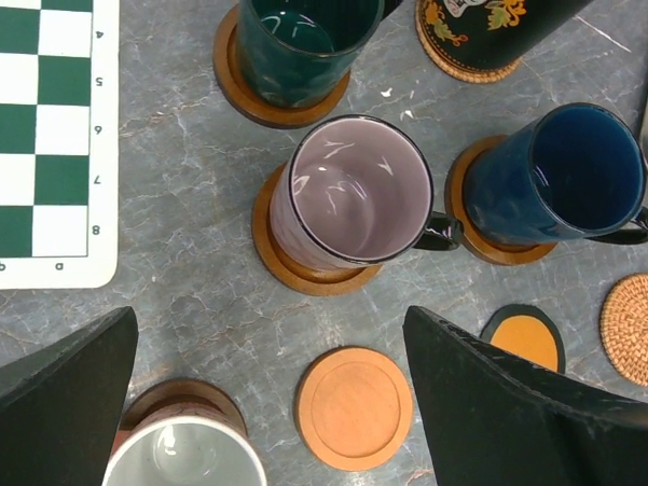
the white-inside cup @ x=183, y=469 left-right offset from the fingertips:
6.0 centimeters to the left.
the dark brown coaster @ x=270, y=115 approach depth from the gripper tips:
22.9 centimeters.
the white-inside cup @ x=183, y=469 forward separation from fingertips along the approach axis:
1.0 centimeters.
